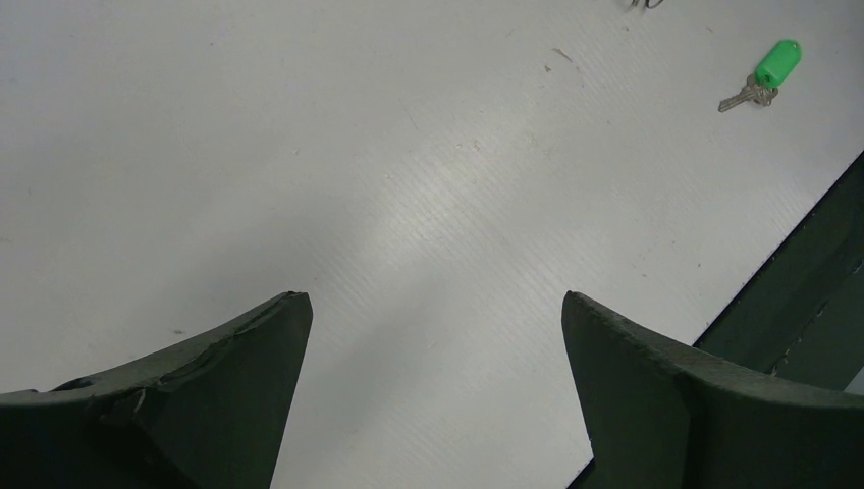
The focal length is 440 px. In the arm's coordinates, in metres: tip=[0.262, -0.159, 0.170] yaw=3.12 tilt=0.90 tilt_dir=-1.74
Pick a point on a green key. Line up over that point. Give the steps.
Green key: at (781, 60)
Where the gripper would land: (393, 278)
Error right in the image ≈ 0.305 m
Error up in the image ≈ 0.172 m
Image right, in the arm's axes = (cos(yaw), sin(yaw)) = (cos(3.12), sin(3.12)) = (-1.000, 0.022)
Image up, in the arm's axes = (-sin(yaw), cos(yaw)) = (-0.022, -1.000)
Move = error right × image right + error up × image up = 0.305 × (-1.000, 0.022) + 0.172 × (-0.022, -1.000) = (-0.309, -0.165) m
Target = tip + move = (0.262, -0.159) + (-0.309, -0.165) = (-0.047, -0.324) m
Length of the move = √((-0.309)² + (-0.165)²) = 0.350 m
Lined up before the move (within 0.02 m)? 0.350 ≥ 0.02, so no
